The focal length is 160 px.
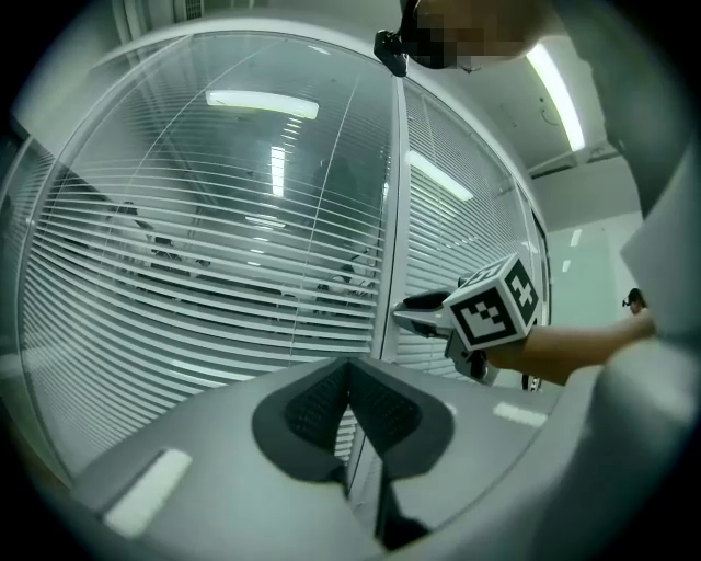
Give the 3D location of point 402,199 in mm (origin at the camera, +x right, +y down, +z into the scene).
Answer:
(114, -173, 334)

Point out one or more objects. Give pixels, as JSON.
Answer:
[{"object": "ceiling light strip", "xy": [553, 93]}]

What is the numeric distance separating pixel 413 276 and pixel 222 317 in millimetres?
372

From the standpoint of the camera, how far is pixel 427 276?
37.6 centimetres

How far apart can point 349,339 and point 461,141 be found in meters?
0.992

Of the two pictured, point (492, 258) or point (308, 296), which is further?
point (492, 258)

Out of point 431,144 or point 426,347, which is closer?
point 426,347

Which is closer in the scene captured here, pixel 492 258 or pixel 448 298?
pixel 448 298

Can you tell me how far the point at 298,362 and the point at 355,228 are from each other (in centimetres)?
26.4

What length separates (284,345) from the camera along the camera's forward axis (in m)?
0.244

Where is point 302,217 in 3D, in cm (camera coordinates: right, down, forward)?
(-8.4, -10.8, 27.7)

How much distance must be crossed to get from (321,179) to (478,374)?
422 mm

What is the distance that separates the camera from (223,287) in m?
0.219

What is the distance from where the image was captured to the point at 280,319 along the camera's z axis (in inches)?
9.88

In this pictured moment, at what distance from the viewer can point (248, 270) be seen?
235 millimetres

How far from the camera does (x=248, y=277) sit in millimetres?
235

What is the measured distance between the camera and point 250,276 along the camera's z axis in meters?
0.238

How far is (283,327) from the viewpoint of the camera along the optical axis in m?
0.247
